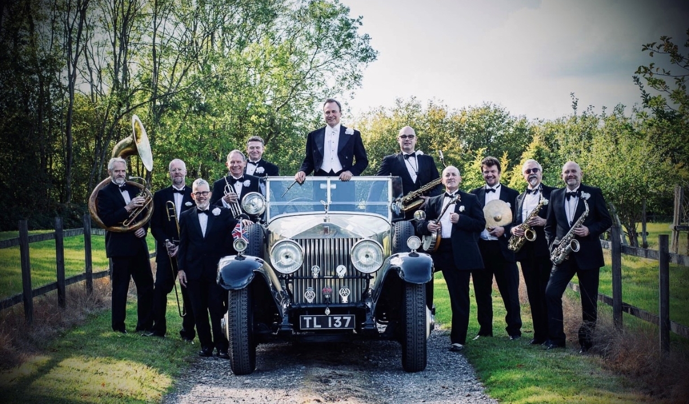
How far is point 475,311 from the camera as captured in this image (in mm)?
11711

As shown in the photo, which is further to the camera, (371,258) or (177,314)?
(177,314)

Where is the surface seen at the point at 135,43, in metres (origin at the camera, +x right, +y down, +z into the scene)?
(-9.53, -7.23, 31.31)

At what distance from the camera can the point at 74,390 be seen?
20.6 ft

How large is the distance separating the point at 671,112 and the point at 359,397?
5.47 meters

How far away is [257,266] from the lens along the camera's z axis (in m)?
6.95

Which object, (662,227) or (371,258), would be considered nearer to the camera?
(371,258)

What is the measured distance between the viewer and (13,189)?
82.7ft

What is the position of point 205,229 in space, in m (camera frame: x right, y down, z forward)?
(-1.69, 0.34, 8.31)

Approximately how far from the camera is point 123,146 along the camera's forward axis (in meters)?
10.1

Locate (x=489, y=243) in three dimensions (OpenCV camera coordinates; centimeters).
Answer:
(193, 55, 912)

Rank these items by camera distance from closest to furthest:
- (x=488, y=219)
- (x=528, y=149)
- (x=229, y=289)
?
(x=229, y=289) → (x=488, y=219) → (x=528, y=149)

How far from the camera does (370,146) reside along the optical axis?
167ft

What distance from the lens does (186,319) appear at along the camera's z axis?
30.2ft

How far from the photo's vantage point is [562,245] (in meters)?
7.86

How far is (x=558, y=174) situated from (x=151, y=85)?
17.3m

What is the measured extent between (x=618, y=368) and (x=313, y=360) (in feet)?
10.8

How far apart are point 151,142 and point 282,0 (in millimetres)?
13955

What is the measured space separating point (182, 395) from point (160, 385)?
1.14 feet

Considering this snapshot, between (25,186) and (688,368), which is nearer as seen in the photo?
(688,368)

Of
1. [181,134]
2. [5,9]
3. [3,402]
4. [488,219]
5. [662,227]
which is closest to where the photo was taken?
[3,402]

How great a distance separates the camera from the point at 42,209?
86.9ft

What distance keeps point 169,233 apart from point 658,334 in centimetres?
617
